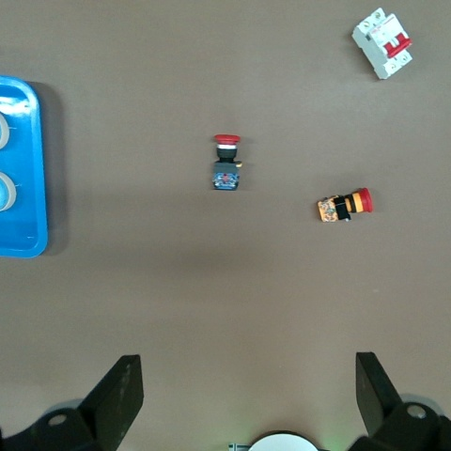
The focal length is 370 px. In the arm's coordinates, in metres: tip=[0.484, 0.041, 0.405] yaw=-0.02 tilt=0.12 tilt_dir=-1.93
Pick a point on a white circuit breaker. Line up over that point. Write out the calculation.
White circuit breaker: at (380, 35)
Spot straight below the gripper: (273, 206)
Offset right in the picture ≈ 0.137 m
Offset up in the picture ≈ 0.225 m
Picture right, in the arm's axes = (cos(yaw), sin(yaw)) = (cos(-0.02), sin(-0.02)) = (1.000, -0.020)
Picture up, in the arm's axes = (-sin(yaw), cos(yaw)) = (0.020, 1.000)
Move = offset right × picture right + offset up × picture up = 0.137 × (1.000, -0.020) + 0.225 × (0.020, 1.000) = (0.142, 0.222) m
Target = tip + move = (0.484, 0.041) + (0.142, 0.222) = (0.626, 0.263) m
Length of the move = √(0.142² + 0.222²) = 0.264 m
Lined up to begin with (within 0.02 m)? 0.264 ≥ 0.02, so no
